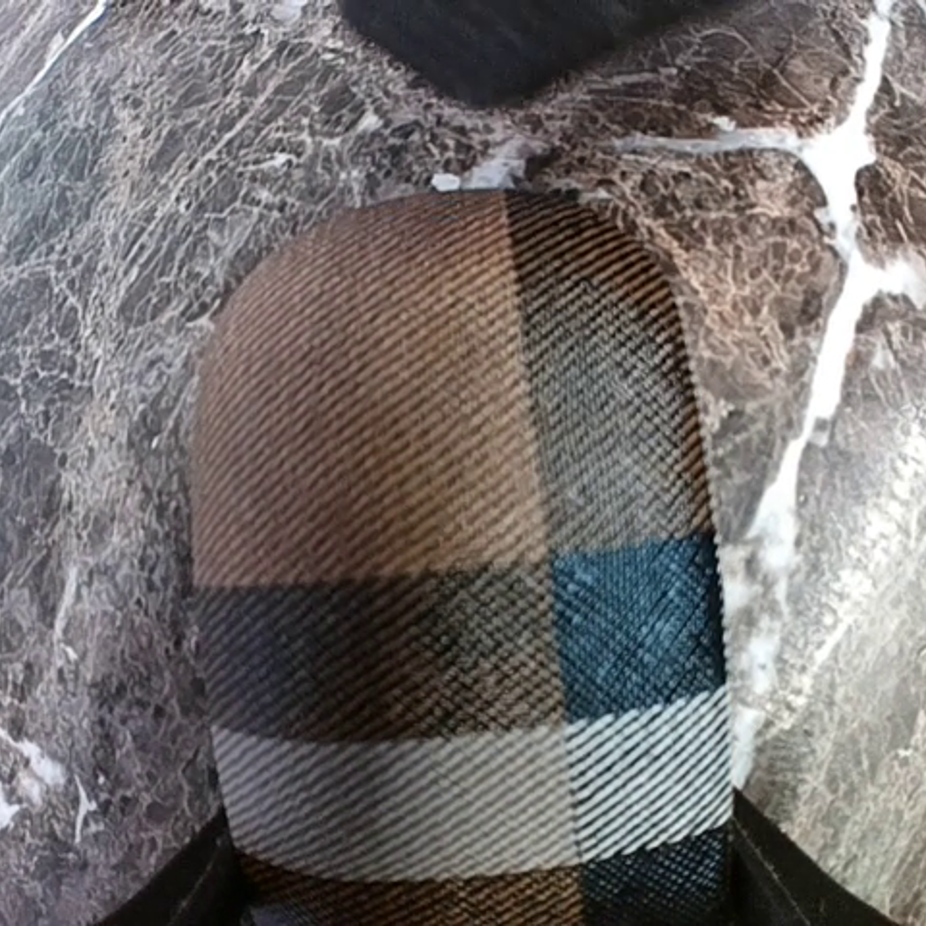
Query: How far do the fingertips need to slide left or right to match up with the plaid case @ 458,583 in centimeters?
Result: 0.4 cm left
Query: To aim straight at the plaid case @ 458,583, how far up or down in the gripper's frame should the gripper travel in centimeters?
Result: 5.3 cm up
Query: What's the depth to the plaid case @ 458,583 in centimeters?
Result: about 5.9 cm
